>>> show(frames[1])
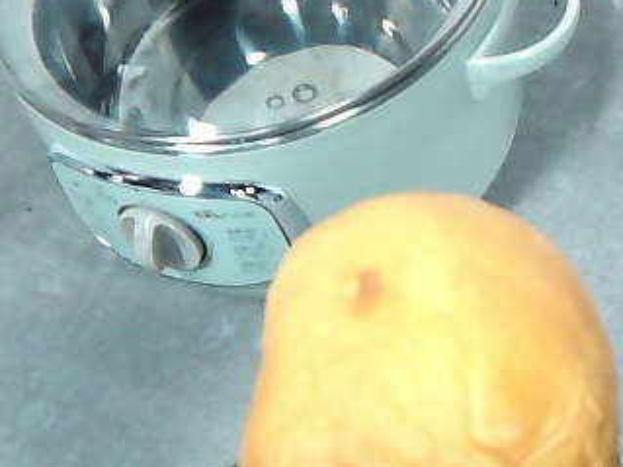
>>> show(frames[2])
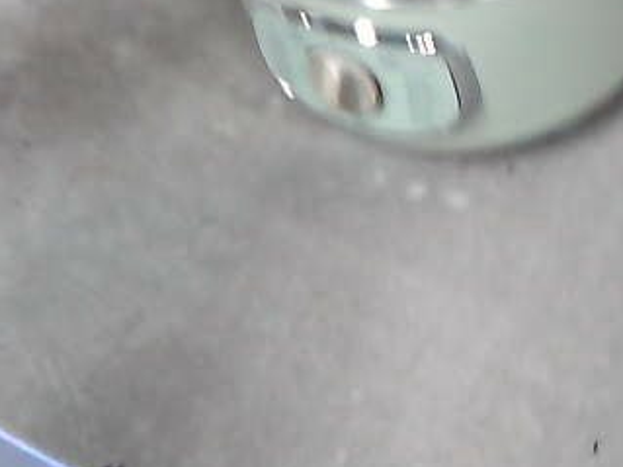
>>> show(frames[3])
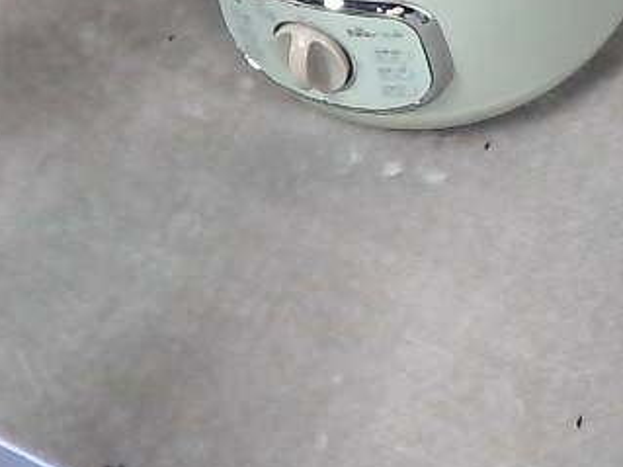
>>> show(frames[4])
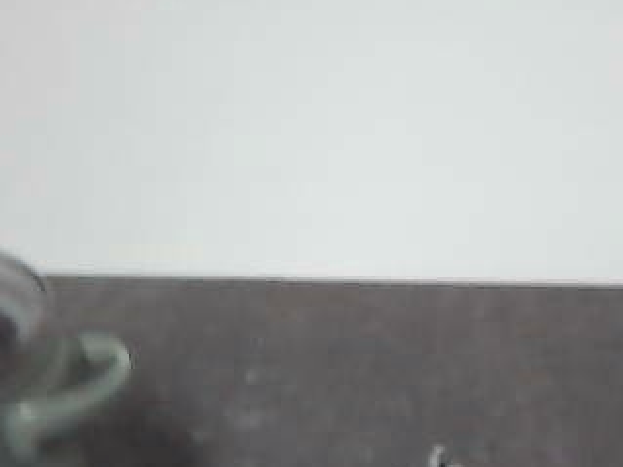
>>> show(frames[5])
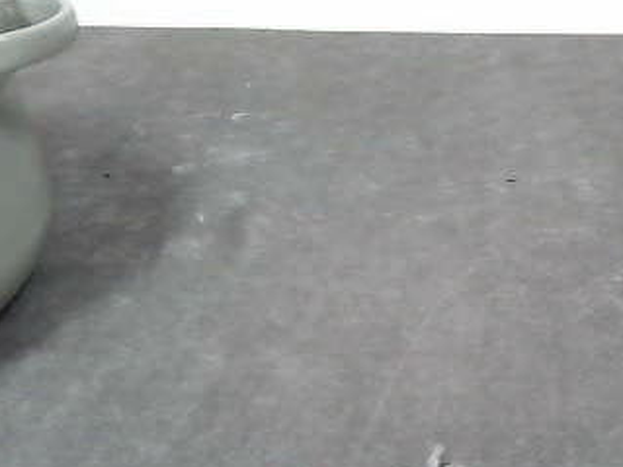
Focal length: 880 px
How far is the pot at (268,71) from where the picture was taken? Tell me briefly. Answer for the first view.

Estimated at 53.3 cm.

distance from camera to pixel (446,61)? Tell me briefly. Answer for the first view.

About 36.4 cm.

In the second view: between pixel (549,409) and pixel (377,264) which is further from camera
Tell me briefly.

Looks like pixel (377,264).

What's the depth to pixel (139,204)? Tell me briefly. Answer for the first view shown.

39.0 cm or so.

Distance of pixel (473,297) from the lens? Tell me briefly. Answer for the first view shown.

Close to 10.1 cm.

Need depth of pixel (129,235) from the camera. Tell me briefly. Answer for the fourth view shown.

83.2 cm.

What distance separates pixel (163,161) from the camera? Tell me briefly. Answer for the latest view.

Roughly 52.9 cm.

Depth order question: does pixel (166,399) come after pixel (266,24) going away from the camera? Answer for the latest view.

nope

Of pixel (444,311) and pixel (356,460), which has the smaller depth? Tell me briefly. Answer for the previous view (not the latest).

That would be pixel (356,460).

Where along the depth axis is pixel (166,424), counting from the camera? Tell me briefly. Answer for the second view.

Pixel (166,424) sits about 46.4 cm away.

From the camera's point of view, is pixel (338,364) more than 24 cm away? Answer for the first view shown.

nope

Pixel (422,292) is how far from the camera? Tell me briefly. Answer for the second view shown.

About 46.5 cm.

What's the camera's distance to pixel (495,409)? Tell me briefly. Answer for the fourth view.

I'd estimate 58.7 cm.

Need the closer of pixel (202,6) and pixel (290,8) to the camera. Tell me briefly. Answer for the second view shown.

Pixel (290,8) is nearer.

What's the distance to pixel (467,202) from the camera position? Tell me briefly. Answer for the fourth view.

77.5 cm, roughly.

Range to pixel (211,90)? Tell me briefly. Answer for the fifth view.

63.0 cm or so.

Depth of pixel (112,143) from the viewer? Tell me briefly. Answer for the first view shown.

37.5 cm, roughly.

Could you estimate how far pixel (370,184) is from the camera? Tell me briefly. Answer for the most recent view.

Its depth is about 49.2 cm.

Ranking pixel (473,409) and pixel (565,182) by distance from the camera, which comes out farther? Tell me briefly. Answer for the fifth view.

I'd go with pixel (565,182).

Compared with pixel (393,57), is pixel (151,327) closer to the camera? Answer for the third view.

nope

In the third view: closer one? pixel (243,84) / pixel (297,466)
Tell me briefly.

The closer one is pixel (297,466).

